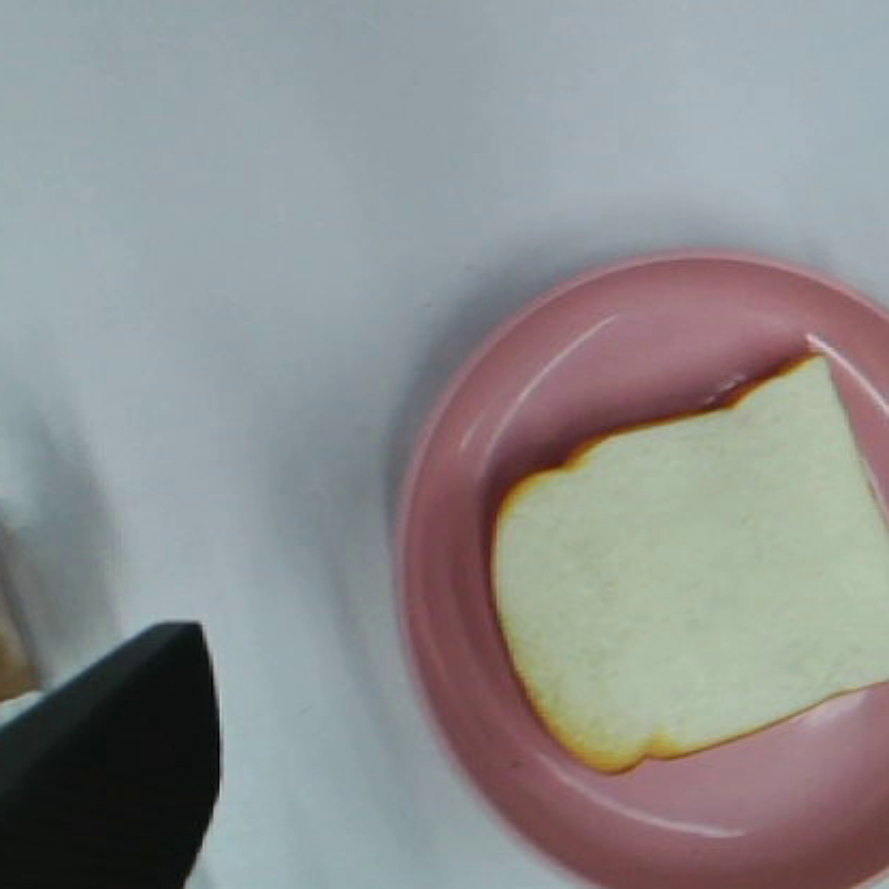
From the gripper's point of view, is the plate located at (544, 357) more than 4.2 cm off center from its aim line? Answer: nope
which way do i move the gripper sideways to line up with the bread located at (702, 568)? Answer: right
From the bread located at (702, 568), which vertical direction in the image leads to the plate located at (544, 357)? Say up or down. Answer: up
